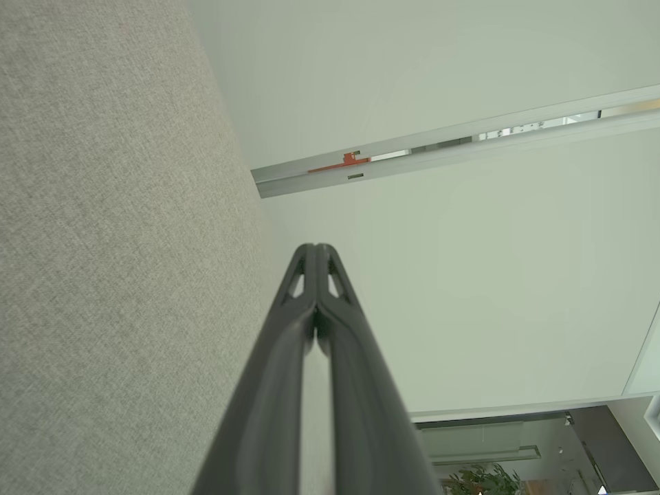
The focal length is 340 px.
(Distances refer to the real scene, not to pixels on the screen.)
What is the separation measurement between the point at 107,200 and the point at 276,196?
24.53 inches

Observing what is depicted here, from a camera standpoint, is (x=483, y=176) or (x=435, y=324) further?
(x=435, y=324)

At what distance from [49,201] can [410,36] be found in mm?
641

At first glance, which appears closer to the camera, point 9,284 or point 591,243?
point 9,284

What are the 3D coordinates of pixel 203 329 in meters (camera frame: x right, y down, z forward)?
(-0.098, 0.064, 0.256)

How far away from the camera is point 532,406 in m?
1.21

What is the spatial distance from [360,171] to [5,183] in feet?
2.21

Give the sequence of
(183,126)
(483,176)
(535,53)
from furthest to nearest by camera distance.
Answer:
1. (483,176)
2. (535,53)
3. (183,126)

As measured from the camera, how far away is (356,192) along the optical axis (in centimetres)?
78.4

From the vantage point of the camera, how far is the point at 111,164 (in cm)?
18.8

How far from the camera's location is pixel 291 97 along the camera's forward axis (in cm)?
66.6

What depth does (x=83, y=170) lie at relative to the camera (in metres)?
0.17

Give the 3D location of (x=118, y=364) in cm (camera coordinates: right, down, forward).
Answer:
(-11.6, 6.5, 17.7)

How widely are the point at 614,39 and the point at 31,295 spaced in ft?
2.87

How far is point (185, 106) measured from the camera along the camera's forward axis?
0.28 metres

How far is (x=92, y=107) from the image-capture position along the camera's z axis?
0.18 m

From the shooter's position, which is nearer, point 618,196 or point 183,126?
point 183,126

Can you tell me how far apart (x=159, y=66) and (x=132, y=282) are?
0.18 m

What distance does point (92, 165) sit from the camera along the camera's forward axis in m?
0.18

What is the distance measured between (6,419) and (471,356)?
116.1 cm

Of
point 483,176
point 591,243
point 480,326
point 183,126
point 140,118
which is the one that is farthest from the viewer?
point 480,326

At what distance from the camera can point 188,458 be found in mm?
222

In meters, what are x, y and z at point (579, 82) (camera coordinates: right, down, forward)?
(0.469, -0.309, 0.636)
